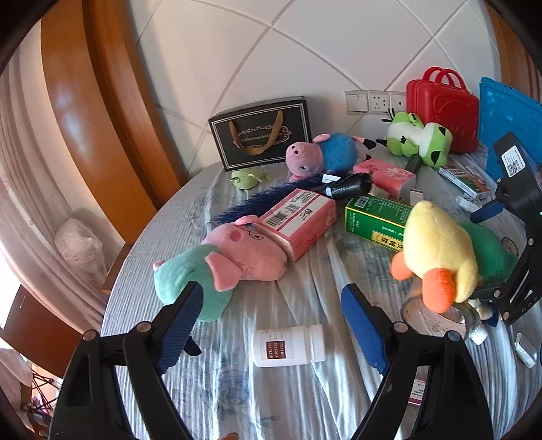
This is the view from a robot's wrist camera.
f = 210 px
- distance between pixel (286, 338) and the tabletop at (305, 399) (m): 0.082
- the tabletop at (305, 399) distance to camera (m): 0.171
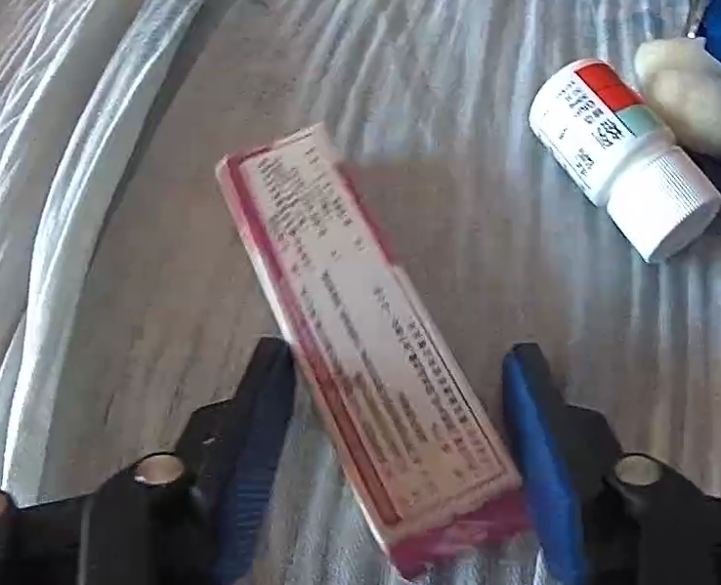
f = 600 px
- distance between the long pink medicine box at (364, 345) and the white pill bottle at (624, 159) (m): 0.072
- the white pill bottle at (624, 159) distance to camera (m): 0.125
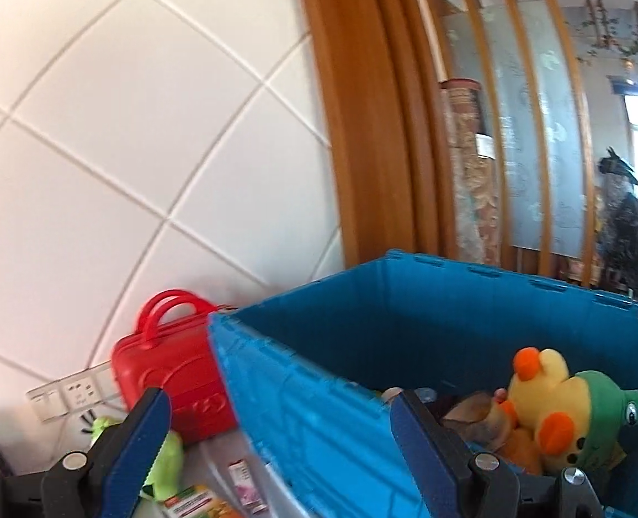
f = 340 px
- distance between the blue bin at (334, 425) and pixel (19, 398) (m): 0.666
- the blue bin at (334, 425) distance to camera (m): 0.254
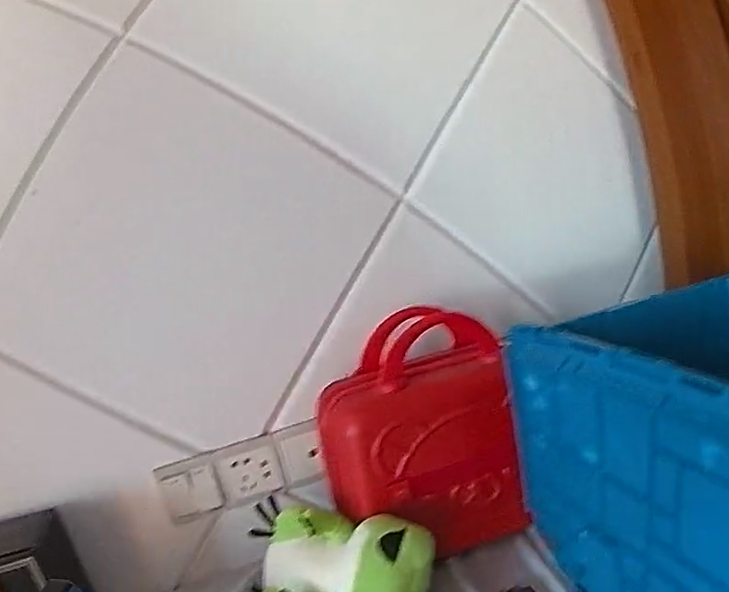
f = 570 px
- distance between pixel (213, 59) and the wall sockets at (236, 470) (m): 0.534
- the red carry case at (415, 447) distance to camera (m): 0.602
